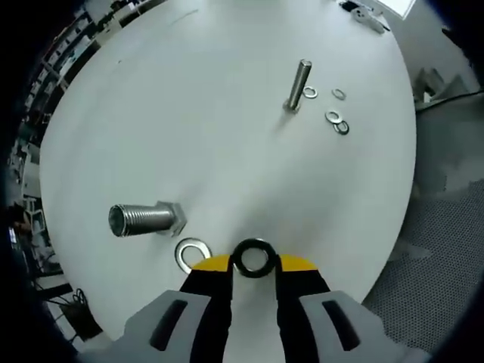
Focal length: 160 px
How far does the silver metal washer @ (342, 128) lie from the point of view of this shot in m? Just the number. 0.141
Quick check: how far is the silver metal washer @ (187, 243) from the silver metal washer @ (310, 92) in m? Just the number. 0.197
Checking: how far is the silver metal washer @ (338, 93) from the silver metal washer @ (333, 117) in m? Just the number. 0.043
